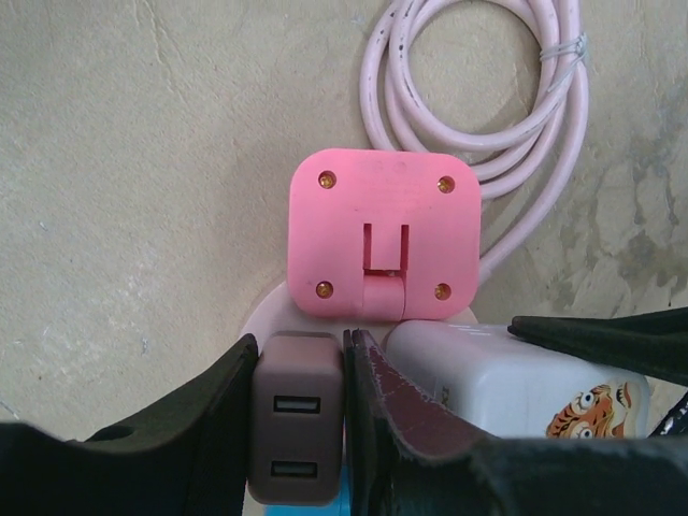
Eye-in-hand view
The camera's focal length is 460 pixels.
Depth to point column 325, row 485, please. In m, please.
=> 0.11
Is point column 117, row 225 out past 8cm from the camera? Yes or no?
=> yes
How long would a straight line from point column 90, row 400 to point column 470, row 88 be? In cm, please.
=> 20
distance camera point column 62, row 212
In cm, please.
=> 17
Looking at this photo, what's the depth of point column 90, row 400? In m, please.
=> 0.18
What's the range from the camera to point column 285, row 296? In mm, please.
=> 177
